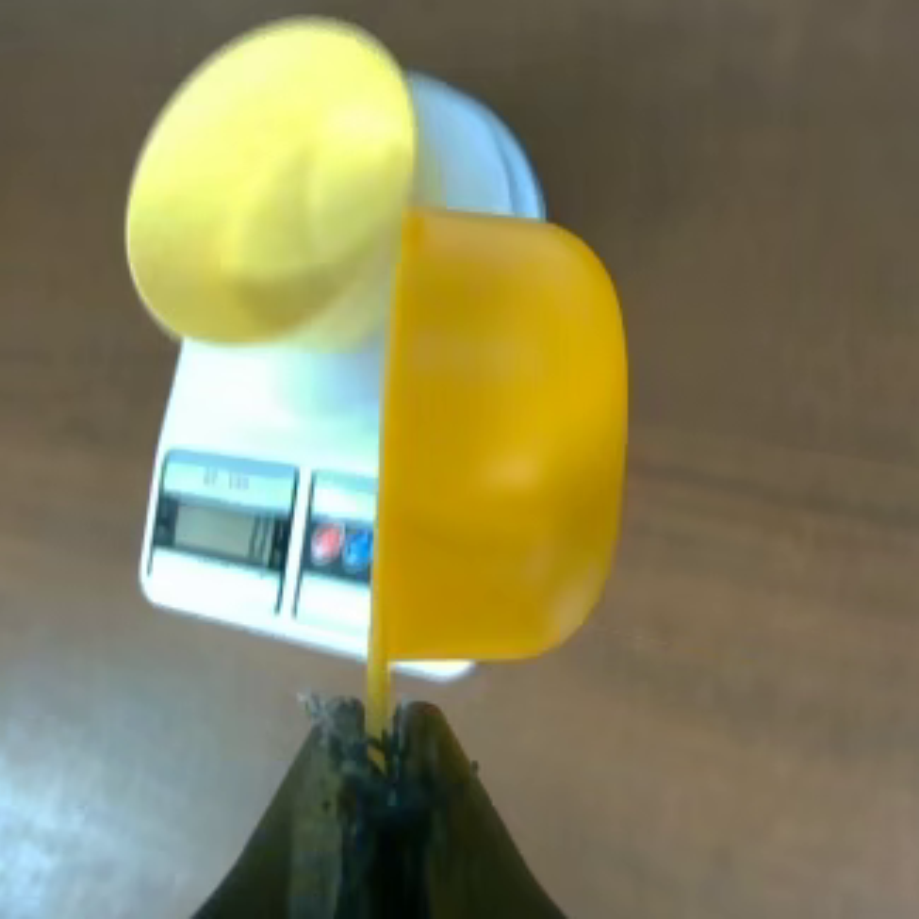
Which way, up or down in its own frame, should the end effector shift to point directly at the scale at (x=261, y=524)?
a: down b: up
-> a
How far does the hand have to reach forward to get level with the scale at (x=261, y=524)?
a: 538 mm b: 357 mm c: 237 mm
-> c
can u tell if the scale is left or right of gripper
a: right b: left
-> b
